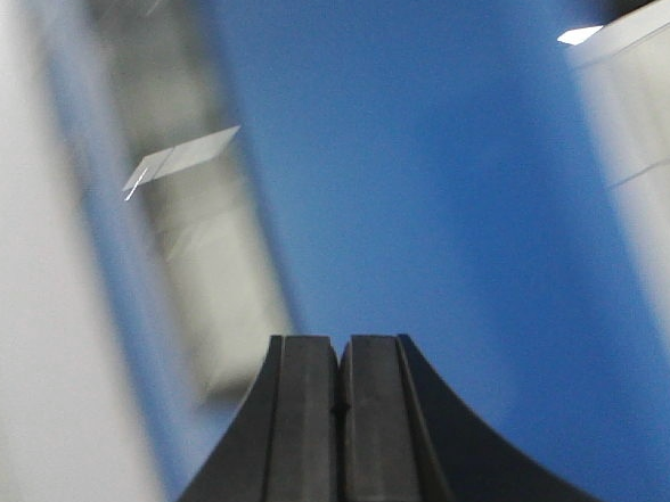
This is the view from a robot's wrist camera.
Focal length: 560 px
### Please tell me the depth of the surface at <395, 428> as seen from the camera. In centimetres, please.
8.5 cm.

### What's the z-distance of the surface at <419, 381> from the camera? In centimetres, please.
9.5 cm.

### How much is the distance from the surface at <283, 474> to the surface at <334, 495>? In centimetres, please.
0.7 cm.

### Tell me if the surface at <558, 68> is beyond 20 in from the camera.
Nope.

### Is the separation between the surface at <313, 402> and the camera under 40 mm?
Nope.

